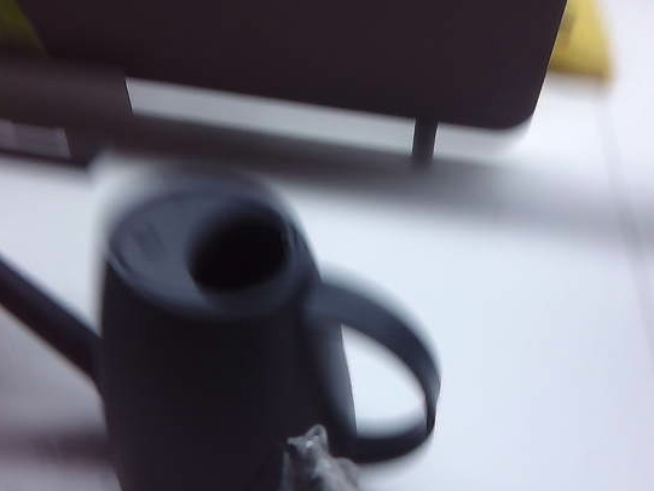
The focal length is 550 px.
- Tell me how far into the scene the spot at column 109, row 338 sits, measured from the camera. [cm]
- ~24.2 centimetres
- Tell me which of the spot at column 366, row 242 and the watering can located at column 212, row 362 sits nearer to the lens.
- the watering can located at column 212, row 362
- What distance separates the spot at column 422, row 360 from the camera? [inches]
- ~9.7 inches
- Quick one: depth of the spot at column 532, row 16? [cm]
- ~46.7 centimetres
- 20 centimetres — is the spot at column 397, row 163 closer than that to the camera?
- no
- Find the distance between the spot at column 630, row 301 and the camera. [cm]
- ~44.5 centimetres
